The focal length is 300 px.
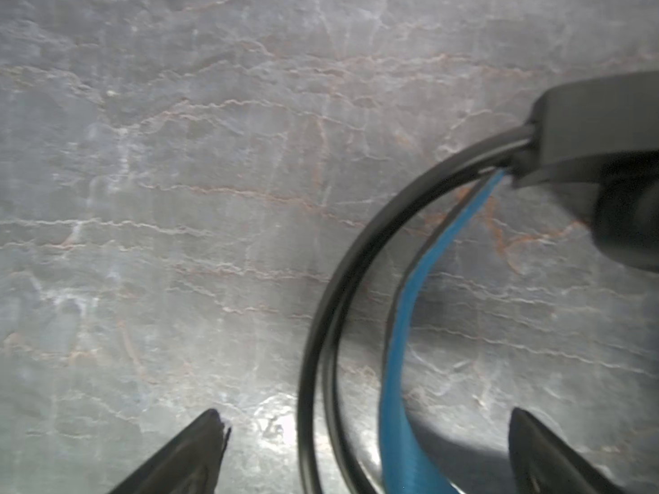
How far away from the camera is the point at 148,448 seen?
146 millimetres

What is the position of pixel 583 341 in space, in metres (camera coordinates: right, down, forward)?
(0.107, 0.037, 0.113)

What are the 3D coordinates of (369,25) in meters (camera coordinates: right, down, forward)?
(0.018, -0.088, 0.127)

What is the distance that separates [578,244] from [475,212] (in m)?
0.044

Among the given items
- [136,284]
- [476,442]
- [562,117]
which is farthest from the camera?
[136,284]

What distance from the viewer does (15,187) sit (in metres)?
0.156

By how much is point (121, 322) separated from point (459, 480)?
0.534ft

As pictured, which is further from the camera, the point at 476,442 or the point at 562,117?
the point at 476,442

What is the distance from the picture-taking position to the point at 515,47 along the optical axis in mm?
117

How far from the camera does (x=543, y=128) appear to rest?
2.75 inches

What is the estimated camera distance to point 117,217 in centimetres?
14.7

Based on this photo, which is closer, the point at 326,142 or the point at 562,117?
the point at 562,117

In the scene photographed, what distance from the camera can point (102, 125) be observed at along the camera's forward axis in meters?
0.148

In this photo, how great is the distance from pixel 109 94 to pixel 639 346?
25.0 cm

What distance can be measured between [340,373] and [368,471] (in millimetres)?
42

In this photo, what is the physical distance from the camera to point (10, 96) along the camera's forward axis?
0.156 metres

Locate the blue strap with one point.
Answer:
(395, 350)

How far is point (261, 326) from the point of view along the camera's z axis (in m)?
0.136
